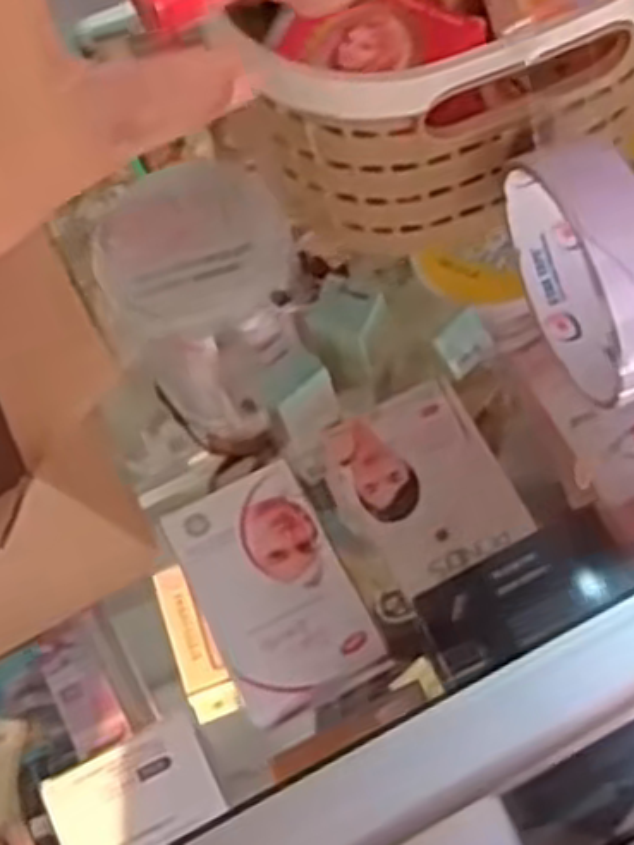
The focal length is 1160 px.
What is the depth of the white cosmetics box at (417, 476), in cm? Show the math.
Edges: (372, 408), (468, 567)
Actual size ≈ 9.3 cm
Size in the image = √((468 − 372)² + (567 − 408)²) = 186 px
Depth = focal length × actual size ÷ size in the image = 1160 × 9.3 ÷ 186 = 58.0 cm
